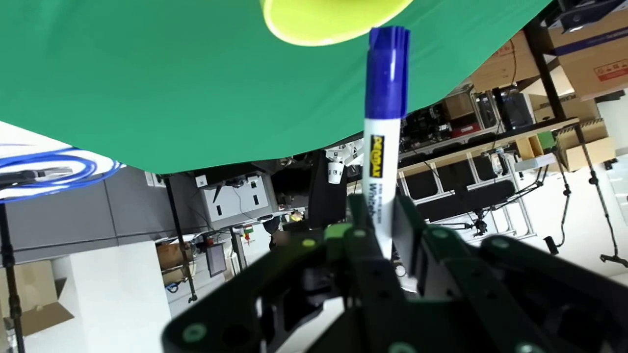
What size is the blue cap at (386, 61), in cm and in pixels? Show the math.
Real size ≈ 3.6 cm
Endpoints: (385, 118), (388, 27)
Size in the image = √((388 - 385)² + (118 - 27)²) = 91 px
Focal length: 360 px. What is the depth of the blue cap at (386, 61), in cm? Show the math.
Distance = focal length × real size / size in the image = 360 × 3.6 / 91 = 14.2 cm
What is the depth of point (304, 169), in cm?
340.6
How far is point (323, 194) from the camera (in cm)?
191.0
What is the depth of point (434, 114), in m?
4.452
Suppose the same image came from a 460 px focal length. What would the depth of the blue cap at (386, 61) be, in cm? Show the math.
Distance = focal length × real size / size in the image = 460 × 3.6 / 91 = 18.2 cm
